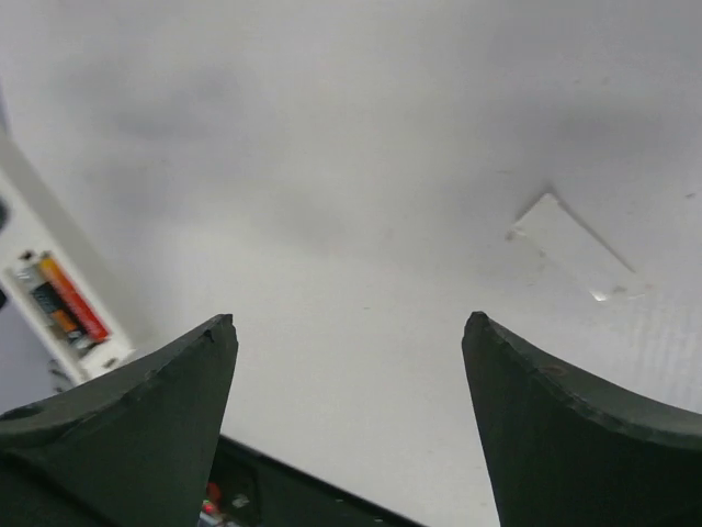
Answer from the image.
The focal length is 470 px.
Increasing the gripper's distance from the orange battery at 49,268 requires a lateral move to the right.
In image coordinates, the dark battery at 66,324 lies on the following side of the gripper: left.
